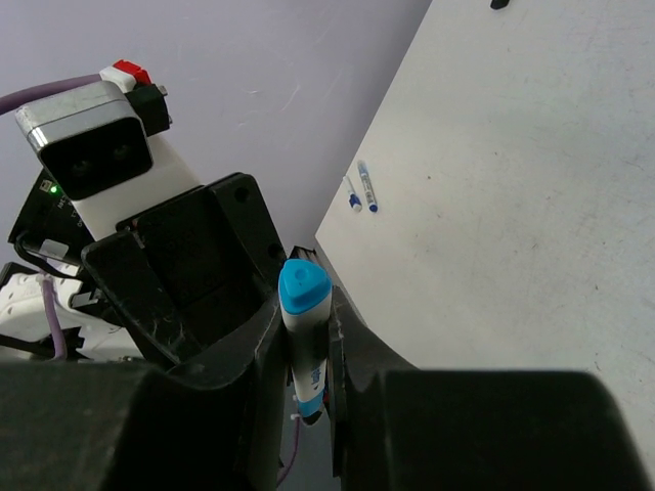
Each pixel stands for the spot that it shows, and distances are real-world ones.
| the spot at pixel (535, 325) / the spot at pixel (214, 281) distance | 26.8 cm. |
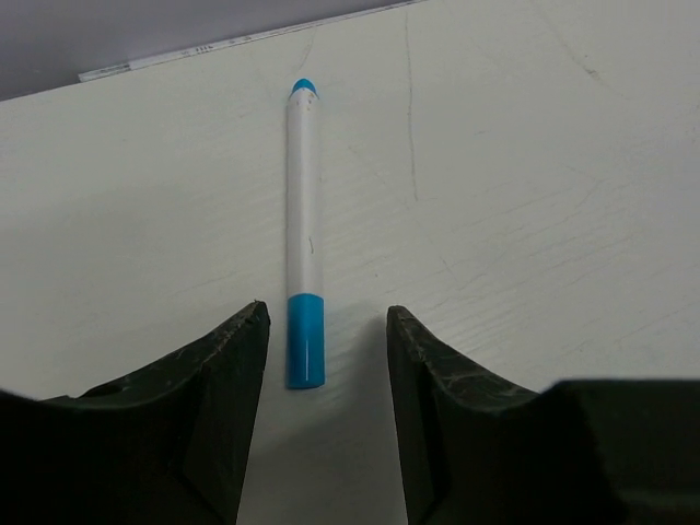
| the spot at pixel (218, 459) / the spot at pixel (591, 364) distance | 13.9 cm. |
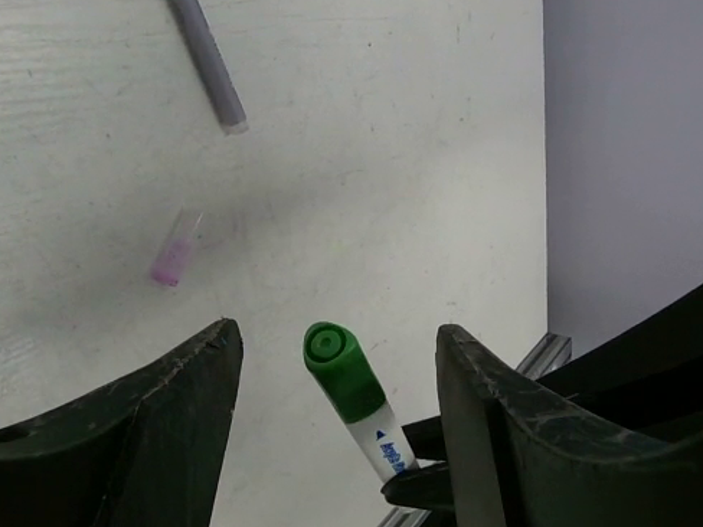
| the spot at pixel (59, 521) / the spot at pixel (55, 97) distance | 21.1 cm. |
